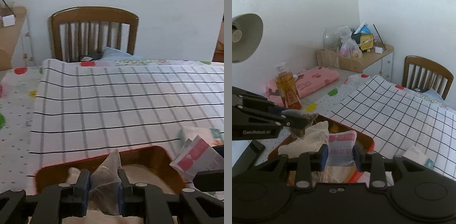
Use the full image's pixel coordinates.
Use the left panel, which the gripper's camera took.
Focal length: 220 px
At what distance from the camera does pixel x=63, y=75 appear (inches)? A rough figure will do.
Roughly 20in
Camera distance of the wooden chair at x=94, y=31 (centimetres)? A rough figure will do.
Roughly 112cm
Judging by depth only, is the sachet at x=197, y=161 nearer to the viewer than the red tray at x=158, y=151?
Yes
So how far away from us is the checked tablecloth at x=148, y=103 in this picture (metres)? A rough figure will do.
Roughly 0.47m
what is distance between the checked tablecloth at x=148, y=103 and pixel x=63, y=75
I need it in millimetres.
Roughly 214mm
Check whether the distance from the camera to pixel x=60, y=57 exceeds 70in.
No
